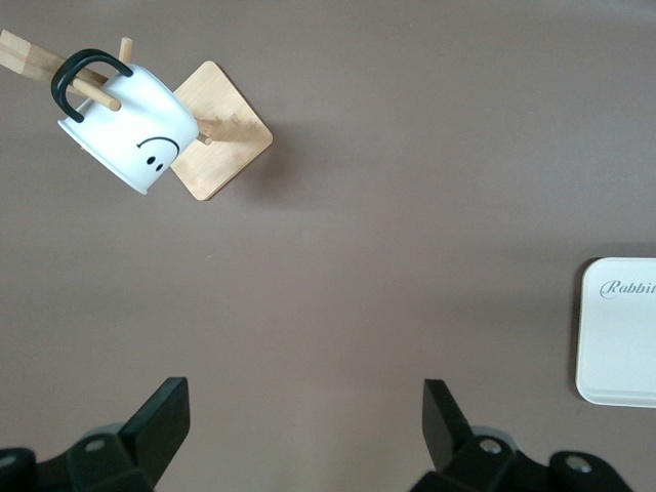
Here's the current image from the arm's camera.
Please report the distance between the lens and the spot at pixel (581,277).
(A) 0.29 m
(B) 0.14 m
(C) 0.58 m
C
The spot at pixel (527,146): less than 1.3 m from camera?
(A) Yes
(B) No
A
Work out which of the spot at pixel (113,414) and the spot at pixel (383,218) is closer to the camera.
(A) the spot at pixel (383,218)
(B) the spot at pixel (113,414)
A
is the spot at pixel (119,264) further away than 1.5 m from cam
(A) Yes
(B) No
B
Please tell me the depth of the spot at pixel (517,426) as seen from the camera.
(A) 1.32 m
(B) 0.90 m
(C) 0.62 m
C
